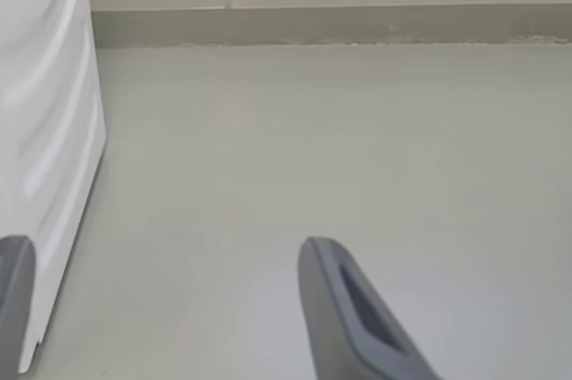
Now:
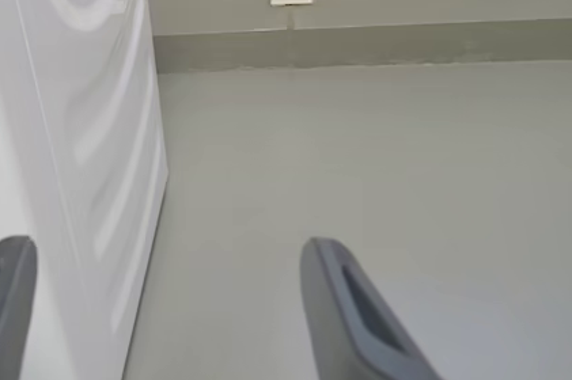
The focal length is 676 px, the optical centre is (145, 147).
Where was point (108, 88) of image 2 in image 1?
[38, 45]
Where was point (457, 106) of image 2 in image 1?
[377, 82]
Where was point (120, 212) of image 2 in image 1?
[50, 160]
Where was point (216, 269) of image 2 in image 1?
[144, 221]
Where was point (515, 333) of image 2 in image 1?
[404, 276]
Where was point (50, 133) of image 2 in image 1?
out of view
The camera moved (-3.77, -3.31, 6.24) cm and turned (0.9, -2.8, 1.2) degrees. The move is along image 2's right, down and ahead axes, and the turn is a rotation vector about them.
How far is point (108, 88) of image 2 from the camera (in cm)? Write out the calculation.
Match in image 1: (38, 45)
Lens distortion: small
Corrected for the turn = (38, 45) rotated by (-0.9, 2.8, -1.2) degrees = (70, 58)
Shift in x = 70 − 108 = -38 px
Pixels from centre = 70 − 145 = -75 px
Depth = (focal length × move right − pixels from centre × move ahead) / shift = (676 × (-3.77) − (-75) × 6.24) / (-38) = (-2548.52 − (-468)) / (-38) = -2080.52 / (-38) = 54.8 cm
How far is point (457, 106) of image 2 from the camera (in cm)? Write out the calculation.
Match in image 1: (377, 82)
Lens distortion: small
Corrected for the turn = (377, 82) rotated by (-0.9, 2.8, -1.2) degrees = (413, 86)
Shift in x = 413 − 457 = -44 px
Pixels from centre = 413 − 145 = 268 px
Depth = (focal length × move right − pixels from centre × move ahead) / shift = (676 × (-3.77) − 268 × 6.24) / (-44) = (-2548.52 − 1672.32) / (-44) = -4220.84 / (-44) = 95.9 cm
